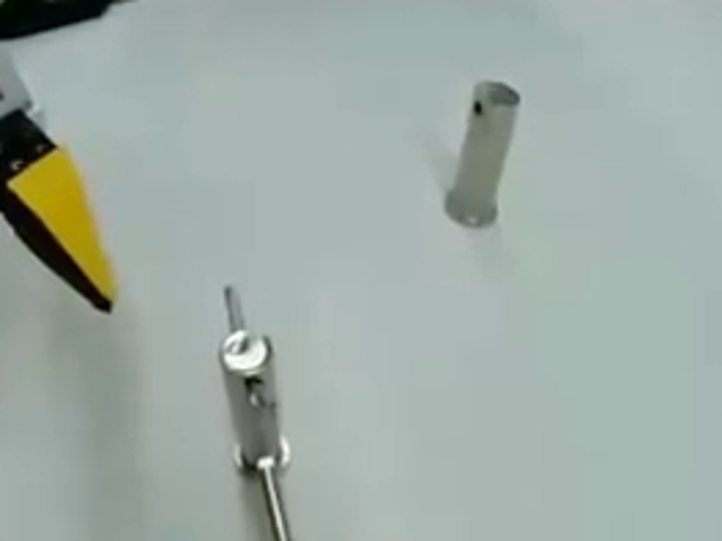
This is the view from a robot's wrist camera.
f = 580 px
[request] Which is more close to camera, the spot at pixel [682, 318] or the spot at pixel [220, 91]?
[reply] The spot at pixel [682, 318].
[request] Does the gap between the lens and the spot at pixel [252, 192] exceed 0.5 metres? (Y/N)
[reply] N.
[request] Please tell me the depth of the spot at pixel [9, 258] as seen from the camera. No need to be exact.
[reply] 0.23 metres.
